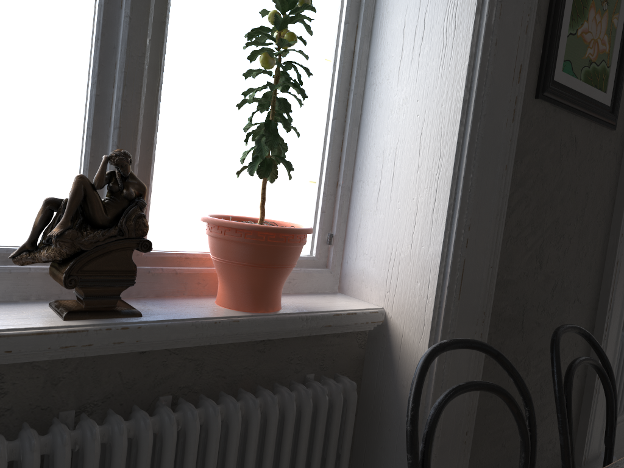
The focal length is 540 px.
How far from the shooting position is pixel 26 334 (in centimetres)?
92

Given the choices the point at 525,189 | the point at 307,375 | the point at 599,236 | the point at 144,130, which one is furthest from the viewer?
the point at 599,236

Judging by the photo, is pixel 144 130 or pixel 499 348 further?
pixel 499 348

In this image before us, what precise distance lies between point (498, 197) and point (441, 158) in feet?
0.65

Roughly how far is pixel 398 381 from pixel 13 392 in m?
0.89

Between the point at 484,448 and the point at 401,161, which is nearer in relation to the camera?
the point at 401,161

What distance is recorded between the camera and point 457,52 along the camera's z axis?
4.41ft

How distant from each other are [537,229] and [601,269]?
50 centimetres

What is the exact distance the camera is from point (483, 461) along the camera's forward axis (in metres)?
1.62

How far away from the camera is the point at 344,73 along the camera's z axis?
62.2 inches

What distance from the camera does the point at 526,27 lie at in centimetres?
140

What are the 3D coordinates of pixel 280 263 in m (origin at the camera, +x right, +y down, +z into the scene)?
(-0.13, 0.07, 1.23)

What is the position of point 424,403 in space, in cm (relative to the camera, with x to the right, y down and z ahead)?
(23, 44, 139)

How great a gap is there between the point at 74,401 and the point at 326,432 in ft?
2.03

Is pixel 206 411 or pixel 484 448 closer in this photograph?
pixel 206 411

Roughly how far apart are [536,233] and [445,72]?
1.93 feet

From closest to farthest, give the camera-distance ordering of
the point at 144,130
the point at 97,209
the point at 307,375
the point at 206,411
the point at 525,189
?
the point at 97,209 → the point at 206,411 → the point at 144,130 → the point at 307,375 → the point at 525,189

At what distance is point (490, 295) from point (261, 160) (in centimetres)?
71

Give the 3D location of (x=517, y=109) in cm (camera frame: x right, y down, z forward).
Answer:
(48, -33, 142)

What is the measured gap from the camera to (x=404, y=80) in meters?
1.48

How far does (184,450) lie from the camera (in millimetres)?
1123

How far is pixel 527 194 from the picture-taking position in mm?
1574

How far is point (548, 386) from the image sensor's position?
1820mm
